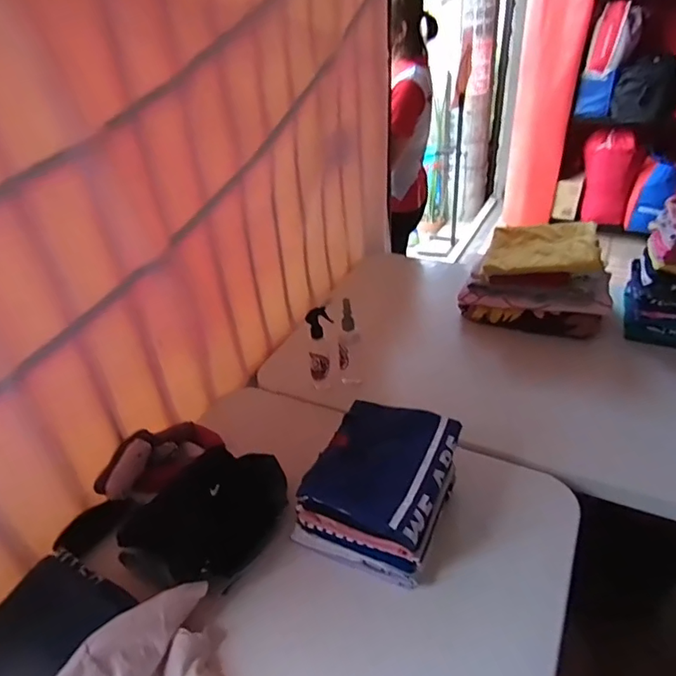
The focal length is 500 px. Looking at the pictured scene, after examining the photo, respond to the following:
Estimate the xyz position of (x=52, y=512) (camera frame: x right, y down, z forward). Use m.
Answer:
(-0.468, 0.286, 0.796)

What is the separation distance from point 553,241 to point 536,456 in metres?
0.526

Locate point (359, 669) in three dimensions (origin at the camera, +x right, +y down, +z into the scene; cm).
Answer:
(3.4, 51.9, 75.7)

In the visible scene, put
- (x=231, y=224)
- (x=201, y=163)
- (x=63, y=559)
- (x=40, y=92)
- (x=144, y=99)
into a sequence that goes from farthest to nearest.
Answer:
(x=231, y=224) > (x=201, y=163) > (x=144, y=99) > (x=63, y=559) > (x=40, y=92)

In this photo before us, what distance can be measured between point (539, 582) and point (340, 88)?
1.227 metres

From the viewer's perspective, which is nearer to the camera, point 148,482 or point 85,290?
point 85,290

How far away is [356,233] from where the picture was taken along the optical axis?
1609 millimetres

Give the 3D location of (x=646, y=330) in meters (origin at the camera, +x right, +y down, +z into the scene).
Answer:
(0.717, -0.015, 1.184)

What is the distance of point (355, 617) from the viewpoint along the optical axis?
2.608 ft

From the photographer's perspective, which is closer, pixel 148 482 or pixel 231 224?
pixel 148 482

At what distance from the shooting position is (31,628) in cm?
65.6

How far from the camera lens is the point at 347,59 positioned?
136.0 centimetres

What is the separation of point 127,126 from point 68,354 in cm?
36.6

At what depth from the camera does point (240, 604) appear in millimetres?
737

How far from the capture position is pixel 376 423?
841mm

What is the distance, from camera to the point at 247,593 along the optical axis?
751 millimetres

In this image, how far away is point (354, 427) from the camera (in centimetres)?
84.2

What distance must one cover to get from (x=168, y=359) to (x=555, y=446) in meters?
0.859

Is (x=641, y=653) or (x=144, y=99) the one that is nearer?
(x=144, y=99)

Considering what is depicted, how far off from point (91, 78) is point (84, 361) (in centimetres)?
41.6

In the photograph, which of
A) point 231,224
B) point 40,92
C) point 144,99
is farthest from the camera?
point 231,224

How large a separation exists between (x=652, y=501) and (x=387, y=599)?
19.43 inches

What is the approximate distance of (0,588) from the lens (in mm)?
739
